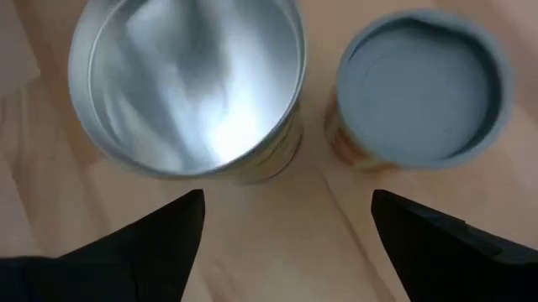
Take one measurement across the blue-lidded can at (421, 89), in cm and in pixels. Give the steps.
Actual size ≈ 6.4 cm
Endpoints: (336, 89), (510, 89)
Size in pixels = 510 - 336 = 174 px
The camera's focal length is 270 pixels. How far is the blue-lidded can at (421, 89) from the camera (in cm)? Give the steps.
Distance from the camera = focal length * actual size / size in pixels = 270 * 6.4 / 174 = 9.9 cm
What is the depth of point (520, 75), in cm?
15.4
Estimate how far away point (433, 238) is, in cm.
7.4
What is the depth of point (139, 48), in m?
0.077
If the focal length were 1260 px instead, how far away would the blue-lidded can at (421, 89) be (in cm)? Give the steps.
Distance from the camera = focal length * actual size / size in pixels = 1260 * 6.4 / 174 = 46.3 cm
